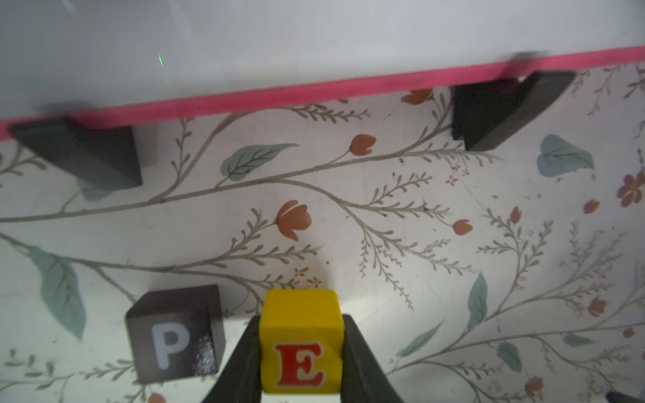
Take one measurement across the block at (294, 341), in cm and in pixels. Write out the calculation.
Real size ~ 2.9 cm
Opposite edges: (260, 341), (343, 341)
Size in pixels = 343 - 260 = 83 px
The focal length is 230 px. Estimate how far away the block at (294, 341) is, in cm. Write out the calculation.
Depth = focal length * real size / size in pixels = 230 * 2.9 / 83 = 8.0 cm
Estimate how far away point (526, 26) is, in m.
0.070
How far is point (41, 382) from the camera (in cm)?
10.5
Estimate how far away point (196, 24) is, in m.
0.062
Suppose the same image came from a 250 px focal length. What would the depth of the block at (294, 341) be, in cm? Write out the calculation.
Depth = focal length * real size / size in pixels = 250 * 2.9 / 83 = 8.7 cm
